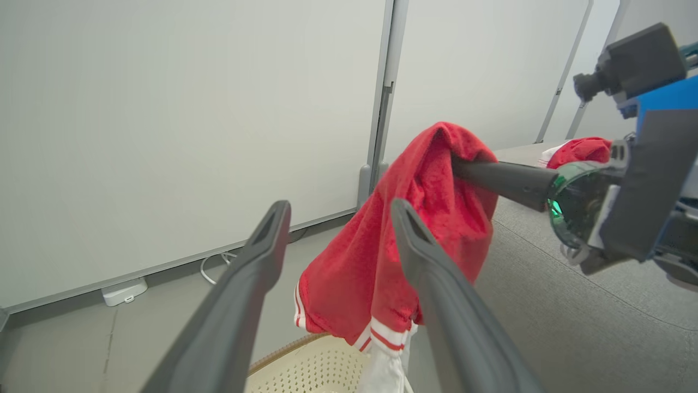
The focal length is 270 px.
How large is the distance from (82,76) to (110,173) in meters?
0.18

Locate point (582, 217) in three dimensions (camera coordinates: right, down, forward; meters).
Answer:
(0.112, 0.014, 0.124)

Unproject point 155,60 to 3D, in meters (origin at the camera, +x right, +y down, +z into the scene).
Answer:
(-0.363, -0.242, 0.482)

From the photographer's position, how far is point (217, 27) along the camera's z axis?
0.51 metres

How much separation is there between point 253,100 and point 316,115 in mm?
168

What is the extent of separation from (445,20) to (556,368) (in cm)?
87.1

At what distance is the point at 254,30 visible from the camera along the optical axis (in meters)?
0.55

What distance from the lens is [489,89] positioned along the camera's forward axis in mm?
1034

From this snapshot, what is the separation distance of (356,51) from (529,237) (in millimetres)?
578

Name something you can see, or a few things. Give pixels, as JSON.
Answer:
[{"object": "cloth", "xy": [381, 256]}]

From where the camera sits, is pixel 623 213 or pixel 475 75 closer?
pixel 623 213

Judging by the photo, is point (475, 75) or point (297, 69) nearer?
point (297, 69)

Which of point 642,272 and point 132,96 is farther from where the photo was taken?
point 132,96

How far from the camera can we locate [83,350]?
0.53 meters

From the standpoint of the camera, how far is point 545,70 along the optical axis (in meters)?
1.17

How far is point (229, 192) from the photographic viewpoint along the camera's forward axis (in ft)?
2.21

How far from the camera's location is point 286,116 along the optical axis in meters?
0.66

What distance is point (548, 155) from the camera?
0.48 meters
